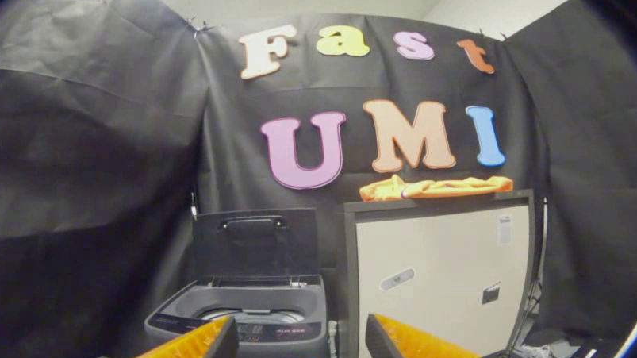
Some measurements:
Question: Camera-to-spot at pixel (x=305, y=94) range, in centimeters? Just the number.
Answer: 95.1

Question: Judging from the image, how far is the spot at pixel (x=430, y=289) from the spot at pixel (x=305, y=94), in centimeters? Just the number.
Answer: 85.6

Question: Work out how far the spot at pixel (x=195, y=282) is from the camera's viewpoint. (in centimeters) Just the number.
Answer: 62.0

Question: Tell me the distance from the camera to the spot at pixel (x=493, y=226). (in centimeters) Just the number.
Answer: 36.5

Question: depth of the spot at pixel (x=509, y=262)
(in centimeters) Just the number.
Answer: 35.7

